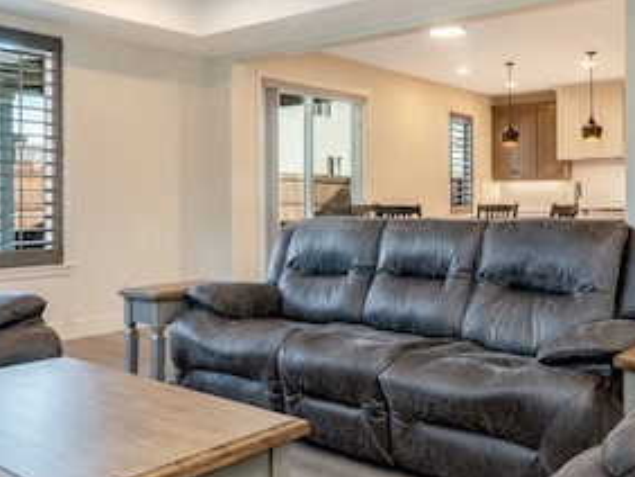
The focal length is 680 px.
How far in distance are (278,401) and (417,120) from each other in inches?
236

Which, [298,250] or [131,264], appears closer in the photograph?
[298,250]

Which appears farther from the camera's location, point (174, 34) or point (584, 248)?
point (174, 34)

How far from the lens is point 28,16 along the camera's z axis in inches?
197

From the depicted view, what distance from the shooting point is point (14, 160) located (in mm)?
5128

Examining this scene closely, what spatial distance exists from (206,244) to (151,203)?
618 mm

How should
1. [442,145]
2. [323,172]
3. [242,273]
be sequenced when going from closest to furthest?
1. [242,273]
2. [323,172]
3. [442,145]

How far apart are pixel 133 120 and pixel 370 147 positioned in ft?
9.26

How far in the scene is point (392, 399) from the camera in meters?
2.62

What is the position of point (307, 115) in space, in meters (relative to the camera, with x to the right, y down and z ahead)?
(-0.09, -1.25, 6.90)

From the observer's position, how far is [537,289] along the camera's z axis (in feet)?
9.67

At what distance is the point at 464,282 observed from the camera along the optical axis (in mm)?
3152

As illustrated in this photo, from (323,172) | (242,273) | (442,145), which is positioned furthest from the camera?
(442,145)

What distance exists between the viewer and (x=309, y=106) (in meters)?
6.92

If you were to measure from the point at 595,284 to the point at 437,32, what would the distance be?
3842 mm

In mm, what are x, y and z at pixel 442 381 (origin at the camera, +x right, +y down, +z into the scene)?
(459, 519, 2505)

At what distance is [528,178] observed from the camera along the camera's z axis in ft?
31.8

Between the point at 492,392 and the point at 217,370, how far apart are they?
4.62ft

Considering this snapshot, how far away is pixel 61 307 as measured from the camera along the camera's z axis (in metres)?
5.40

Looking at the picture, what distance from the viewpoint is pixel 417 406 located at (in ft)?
8.37

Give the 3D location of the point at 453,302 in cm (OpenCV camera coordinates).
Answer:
(62, 29, 311)

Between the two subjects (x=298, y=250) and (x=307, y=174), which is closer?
(x=298, y=250)

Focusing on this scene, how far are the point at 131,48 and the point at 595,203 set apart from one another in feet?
20.8
